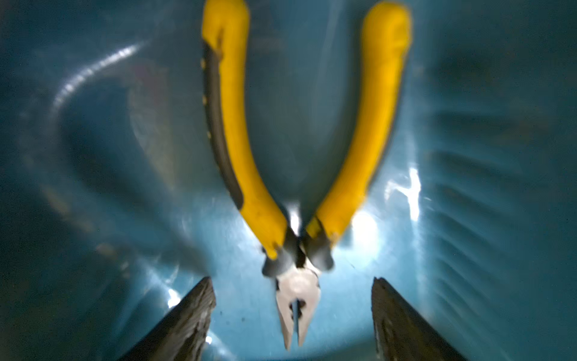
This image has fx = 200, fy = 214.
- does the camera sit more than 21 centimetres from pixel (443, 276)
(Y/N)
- N
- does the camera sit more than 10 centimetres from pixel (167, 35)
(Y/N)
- N
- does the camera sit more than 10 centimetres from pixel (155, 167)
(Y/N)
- N
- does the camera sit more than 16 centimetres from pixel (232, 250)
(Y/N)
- N
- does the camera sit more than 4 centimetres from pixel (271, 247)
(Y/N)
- Y
